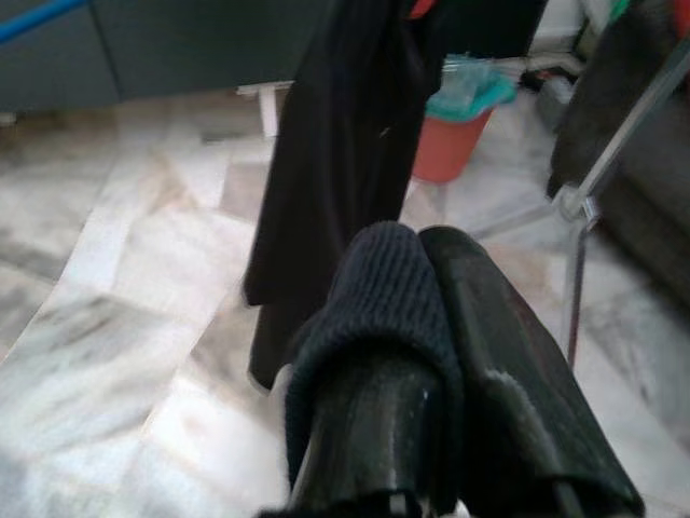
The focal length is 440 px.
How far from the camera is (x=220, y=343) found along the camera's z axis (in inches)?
33.84

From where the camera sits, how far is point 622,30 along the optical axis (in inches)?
34.51

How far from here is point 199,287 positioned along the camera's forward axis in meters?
0.940

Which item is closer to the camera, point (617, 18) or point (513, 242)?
point (617, 18)

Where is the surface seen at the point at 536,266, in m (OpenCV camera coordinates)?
(0.459, 0.024, 1.059)

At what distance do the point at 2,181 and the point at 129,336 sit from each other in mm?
619

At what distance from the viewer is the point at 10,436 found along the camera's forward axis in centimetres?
72.6

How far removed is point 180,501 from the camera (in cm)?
67.8

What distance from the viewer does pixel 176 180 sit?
1.152 m

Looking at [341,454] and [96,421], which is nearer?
[341,454]

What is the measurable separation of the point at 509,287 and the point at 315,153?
23.8cm

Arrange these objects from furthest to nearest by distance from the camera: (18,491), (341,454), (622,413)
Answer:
(622,413) > (18,491) > (341,454)

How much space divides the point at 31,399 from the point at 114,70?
0.680m

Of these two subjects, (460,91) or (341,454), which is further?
(460,91)

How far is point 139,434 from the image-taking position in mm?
740

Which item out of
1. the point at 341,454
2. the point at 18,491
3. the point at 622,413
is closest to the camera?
the point at 341,454

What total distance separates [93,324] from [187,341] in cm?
19.5

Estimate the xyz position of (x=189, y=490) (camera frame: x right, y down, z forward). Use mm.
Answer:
(-249, 370, 688)

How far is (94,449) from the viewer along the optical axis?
720mm

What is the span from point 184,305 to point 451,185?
779mm

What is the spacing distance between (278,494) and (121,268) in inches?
23.16

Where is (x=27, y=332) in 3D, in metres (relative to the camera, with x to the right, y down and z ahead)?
(-0.622, 0.149, 0.846)

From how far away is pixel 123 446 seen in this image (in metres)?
0.725
